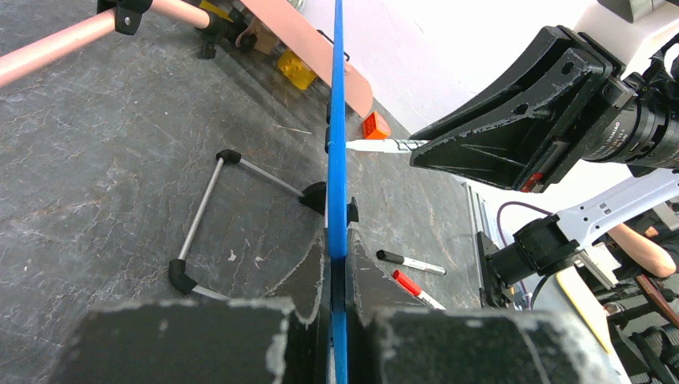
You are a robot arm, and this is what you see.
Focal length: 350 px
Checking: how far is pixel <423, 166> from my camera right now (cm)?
25.9cm

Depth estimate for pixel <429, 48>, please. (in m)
0.758m

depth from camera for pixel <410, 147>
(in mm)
256mm

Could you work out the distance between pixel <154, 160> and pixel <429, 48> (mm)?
652mm

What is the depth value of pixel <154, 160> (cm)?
28.5cm

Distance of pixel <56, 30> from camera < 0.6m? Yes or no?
yes

